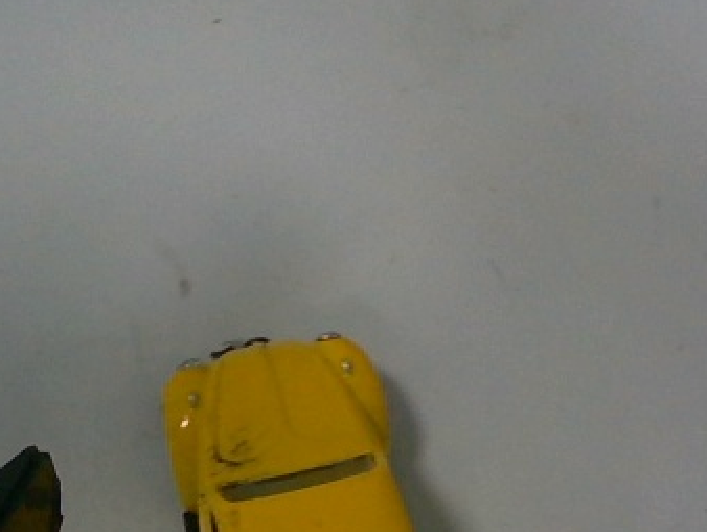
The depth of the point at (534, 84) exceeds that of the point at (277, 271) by 4.7 cm.
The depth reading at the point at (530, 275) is 23.2 cm.
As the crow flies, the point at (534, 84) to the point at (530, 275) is 7.2 cm.
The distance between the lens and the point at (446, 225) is 23.7 cm.
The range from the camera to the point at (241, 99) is 25.2 cm.
